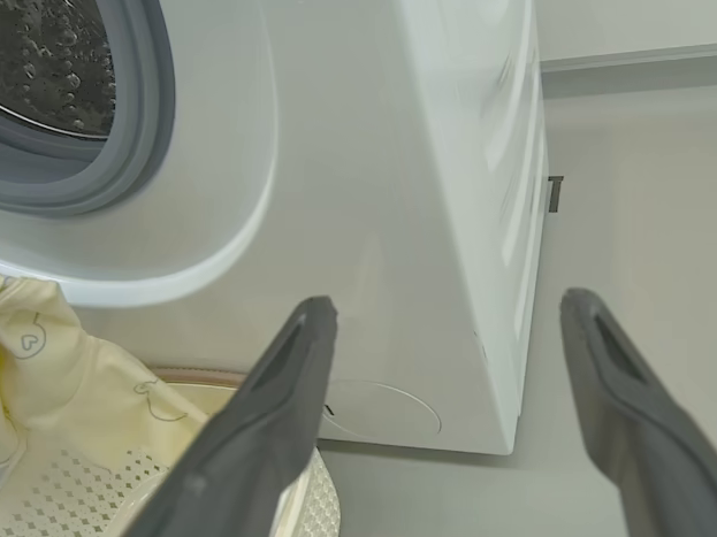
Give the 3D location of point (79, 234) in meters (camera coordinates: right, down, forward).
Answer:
(-0.205, -0.027, 0.448)

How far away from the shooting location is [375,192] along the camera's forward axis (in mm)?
296

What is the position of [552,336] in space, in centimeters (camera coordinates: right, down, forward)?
(20.0, 7.1, 56.6)

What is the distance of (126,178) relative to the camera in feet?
1.252

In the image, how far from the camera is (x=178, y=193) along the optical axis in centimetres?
38.1

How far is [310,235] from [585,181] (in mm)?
509

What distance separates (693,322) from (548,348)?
0.490ft

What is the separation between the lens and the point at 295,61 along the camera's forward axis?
25.4cm

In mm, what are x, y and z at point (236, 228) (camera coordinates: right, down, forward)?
(-77, -26, 374)

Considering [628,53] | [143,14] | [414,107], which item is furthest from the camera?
[628,53]

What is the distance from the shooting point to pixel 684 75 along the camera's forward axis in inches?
31.50

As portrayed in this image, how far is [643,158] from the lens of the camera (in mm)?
708

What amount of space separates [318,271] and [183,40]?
0.149 metres

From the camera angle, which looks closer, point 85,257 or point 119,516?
point 85,257

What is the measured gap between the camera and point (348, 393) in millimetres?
468

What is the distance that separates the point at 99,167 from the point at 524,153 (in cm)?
35.2

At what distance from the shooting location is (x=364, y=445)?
556 mm

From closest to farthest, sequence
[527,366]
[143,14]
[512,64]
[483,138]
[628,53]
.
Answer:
[143,14]
[483,138]
[512,64]
[527,366]
[628,53]

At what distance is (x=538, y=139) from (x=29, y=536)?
0.626 metres

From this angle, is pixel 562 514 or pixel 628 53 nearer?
pixel 562 514

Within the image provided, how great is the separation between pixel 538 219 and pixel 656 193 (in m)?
0.175

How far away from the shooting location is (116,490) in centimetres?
60.2

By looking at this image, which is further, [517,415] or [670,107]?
[670,107]
